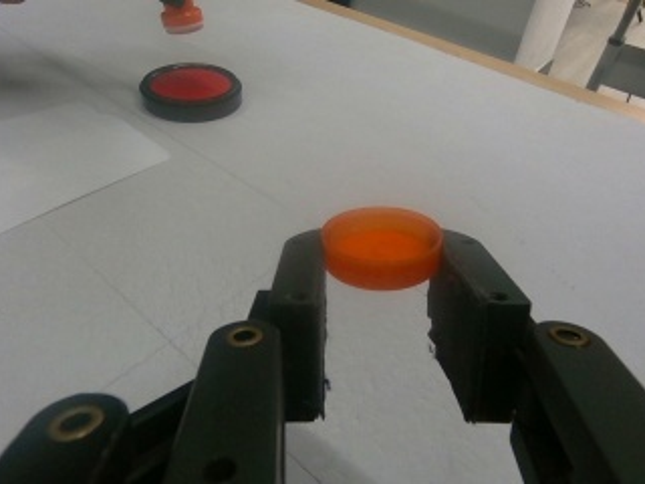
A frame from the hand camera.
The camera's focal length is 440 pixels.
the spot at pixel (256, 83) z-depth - 13.6 inches
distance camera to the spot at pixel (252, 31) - 17.1 inches
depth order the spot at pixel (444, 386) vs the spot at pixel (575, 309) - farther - the spot at pixel (575, 309)
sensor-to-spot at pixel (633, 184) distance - 11.1 inches
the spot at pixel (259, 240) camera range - 8.5 inches
